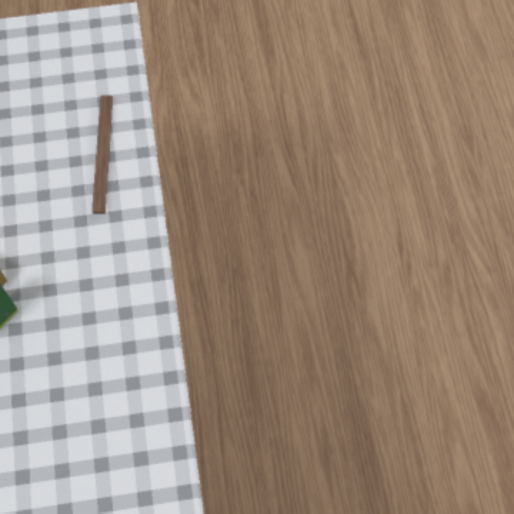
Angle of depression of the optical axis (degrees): 66°
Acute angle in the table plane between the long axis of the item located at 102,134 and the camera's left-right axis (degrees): 89°
